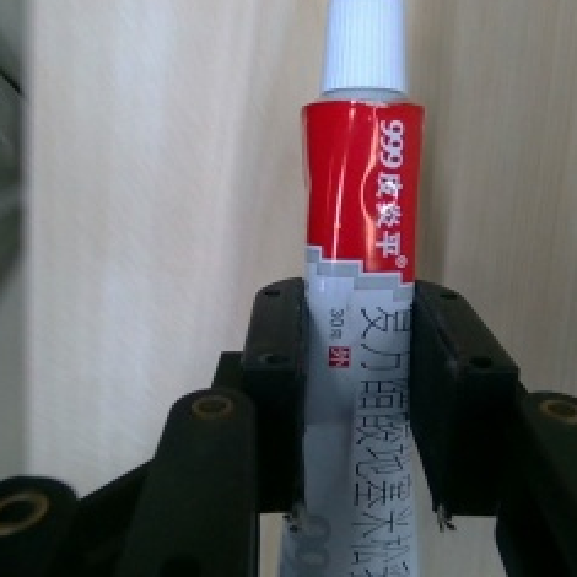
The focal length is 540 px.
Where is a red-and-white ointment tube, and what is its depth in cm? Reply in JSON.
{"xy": [349, 534], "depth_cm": 9.2}
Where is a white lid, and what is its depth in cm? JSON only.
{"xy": [364, 50], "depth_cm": 8.8}
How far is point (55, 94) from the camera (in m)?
0.136
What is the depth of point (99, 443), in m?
0.145
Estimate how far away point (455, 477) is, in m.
0.077
